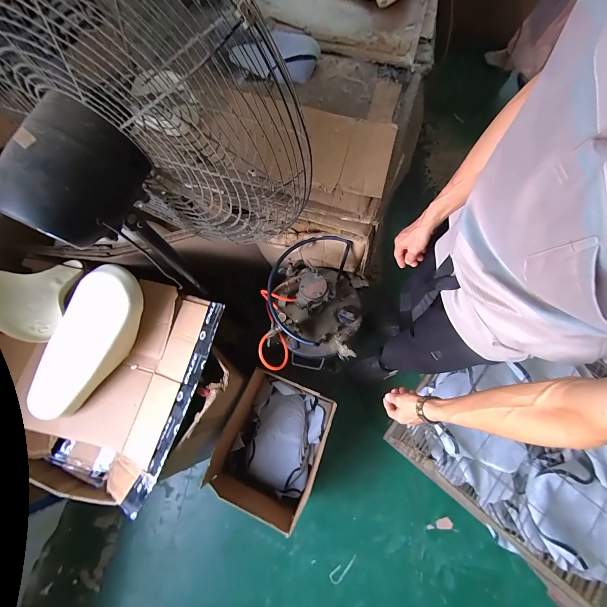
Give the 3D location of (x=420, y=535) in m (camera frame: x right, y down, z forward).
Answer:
(0.466, 0.923, 1.109)

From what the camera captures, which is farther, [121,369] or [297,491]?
[297,491]

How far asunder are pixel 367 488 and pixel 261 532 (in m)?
0.48

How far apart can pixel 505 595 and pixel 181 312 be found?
1544 mm

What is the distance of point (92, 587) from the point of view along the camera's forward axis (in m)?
1.17

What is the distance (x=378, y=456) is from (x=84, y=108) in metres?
1.45

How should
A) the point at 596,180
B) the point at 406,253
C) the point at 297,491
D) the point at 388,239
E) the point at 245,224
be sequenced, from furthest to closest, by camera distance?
1. the point at 388,239
2. the point at 297,491
3. the point at 406,253
4. the point at 245,224
5. the point at 596,180

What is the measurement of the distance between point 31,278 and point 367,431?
139.0cm

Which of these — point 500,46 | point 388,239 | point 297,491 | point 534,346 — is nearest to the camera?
point 534,346

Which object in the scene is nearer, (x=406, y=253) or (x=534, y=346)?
(x=534, y=346)

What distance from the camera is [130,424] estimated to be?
2.869 ft

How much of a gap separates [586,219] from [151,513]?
5.400ft

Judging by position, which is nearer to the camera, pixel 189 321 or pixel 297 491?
pixel 189 321

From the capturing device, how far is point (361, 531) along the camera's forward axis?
1116mm

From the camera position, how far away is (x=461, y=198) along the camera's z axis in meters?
0.50

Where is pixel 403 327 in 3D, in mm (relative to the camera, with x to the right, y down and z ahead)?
(475, 112, 1321)

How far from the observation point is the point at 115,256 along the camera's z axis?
905mm

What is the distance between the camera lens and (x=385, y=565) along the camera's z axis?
1092mm

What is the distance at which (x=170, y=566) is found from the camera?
1.16m

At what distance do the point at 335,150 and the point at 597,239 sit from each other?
26.86 inches

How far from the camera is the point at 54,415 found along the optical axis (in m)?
0.82

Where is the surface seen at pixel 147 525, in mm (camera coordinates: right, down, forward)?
(-671, 954, 1195)

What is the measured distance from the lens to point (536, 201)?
0.28 m
